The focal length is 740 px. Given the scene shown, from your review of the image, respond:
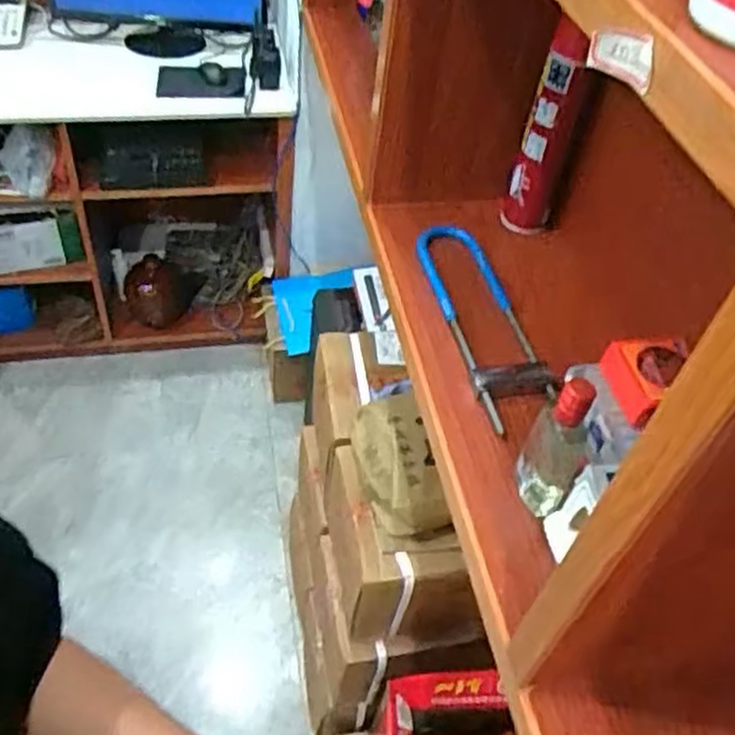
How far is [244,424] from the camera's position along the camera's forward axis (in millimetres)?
2056

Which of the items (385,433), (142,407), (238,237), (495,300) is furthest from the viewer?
(238,237)

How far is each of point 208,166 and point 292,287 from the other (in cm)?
41.1

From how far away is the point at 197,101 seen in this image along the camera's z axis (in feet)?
5.216

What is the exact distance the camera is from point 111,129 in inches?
63.21

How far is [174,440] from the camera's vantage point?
2010 mm

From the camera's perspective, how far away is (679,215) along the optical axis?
91.0 cm

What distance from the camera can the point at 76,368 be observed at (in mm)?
2100

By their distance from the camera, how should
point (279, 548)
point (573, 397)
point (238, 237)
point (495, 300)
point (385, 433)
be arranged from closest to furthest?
point (573, 397) → point (495, 300) → point (385, 433) → point (279, 548) → point (238, 237)

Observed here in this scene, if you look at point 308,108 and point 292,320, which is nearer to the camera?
point 308,108

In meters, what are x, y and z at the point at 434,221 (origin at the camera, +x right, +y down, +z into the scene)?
(0.095, -0.208, 1.048)

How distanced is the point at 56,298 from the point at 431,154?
1.358m

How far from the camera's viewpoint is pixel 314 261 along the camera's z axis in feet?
6.872

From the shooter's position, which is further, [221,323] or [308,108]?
[221,323]

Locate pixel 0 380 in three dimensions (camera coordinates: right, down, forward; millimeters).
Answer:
(-1034, 37, 2065)

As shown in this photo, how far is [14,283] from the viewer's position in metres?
1.884

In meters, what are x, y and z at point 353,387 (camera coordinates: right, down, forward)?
(-0.024, 0.032, 1.216)

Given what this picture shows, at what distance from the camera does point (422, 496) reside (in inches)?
41.18

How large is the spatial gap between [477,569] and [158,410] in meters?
1.521

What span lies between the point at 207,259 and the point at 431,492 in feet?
4.826

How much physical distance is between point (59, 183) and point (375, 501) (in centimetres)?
111.9

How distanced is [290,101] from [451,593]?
1.141 meters

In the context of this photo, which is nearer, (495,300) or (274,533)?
(495,300)
